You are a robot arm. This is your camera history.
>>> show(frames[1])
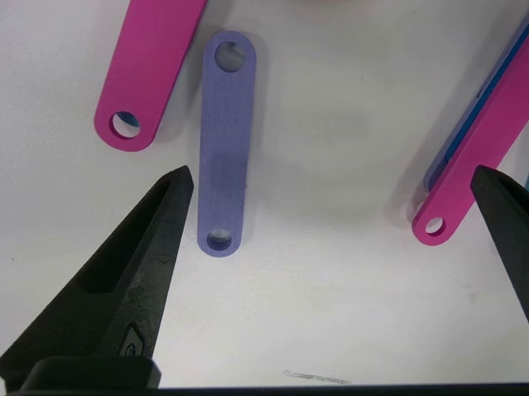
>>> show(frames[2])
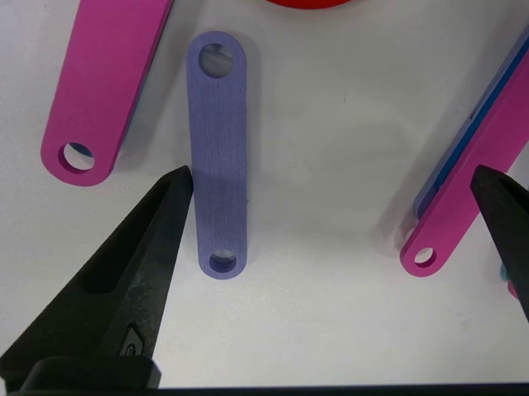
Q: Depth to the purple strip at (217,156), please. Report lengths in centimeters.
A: approximately 11.9 cm
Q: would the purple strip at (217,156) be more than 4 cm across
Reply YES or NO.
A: NO
